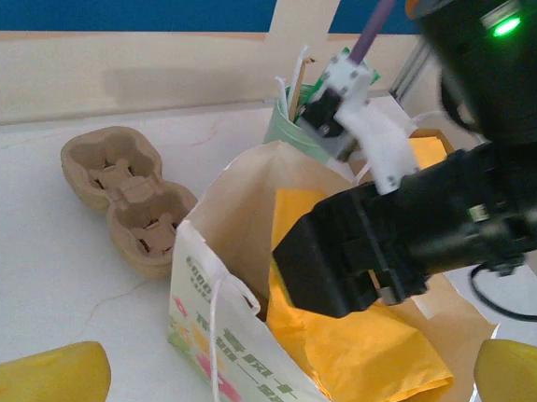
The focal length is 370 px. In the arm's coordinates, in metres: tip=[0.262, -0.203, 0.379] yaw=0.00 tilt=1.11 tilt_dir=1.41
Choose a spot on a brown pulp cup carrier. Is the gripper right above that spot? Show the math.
Brown pulp cup carrier: at (126, 191)
Spot straight below the gripper: below the image
Gap right in the image ≈ -0.116 m
Gap up in the image ≈ 0.262 m
Image right, in the arm's axes = (cos(yaw), sin(yaw)) = (cos(0.00), sin(0.00)) = (1.000, 0.000)
Image up, in the arm's axes = (-sin(yaw), cos(yaw)) = (0.000, 1.000)
Move = gap right × image right + gap up × image up = -0.116 × (1.000, 0.000) + 0.262 × (0.000, 1.000) = (-0.116, 0.262) m
Target = tip + move = (0.262, -0.203) + (-0.116, 0.262) = (0.146, 0.059) m
Length of the move = √((-0.116)² + 0.262²) = 0.287 m
Lined up (within 0.02 m)? 0.287 ≥ 0.02, so no
